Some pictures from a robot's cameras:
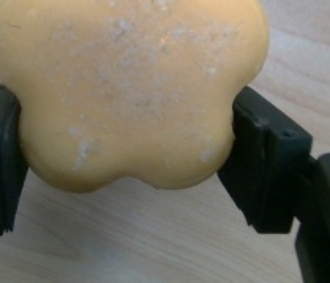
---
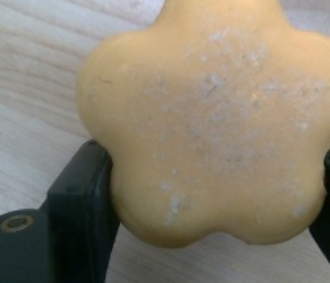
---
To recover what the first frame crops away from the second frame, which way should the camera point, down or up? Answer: up
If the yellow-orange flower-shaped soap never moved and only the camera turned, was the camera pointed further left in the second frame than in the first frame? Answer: yes
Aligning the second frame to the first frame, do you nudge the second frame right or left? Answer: left
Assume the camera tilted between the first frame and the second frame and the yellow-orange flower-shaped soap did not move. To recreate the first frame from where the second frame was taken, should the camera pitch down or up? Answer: down
